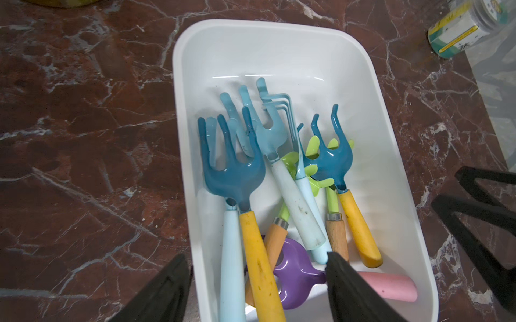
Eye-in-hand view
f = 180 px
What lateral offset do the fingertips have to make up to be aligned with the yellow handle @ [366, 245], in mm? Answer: Right by 146 mm.
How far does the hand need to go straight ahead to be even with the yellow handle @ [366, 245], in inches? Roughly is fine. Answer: Approx. 4 in.
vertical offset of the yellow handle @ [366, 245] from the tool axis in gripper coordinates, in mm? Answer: Down by 116 mm.
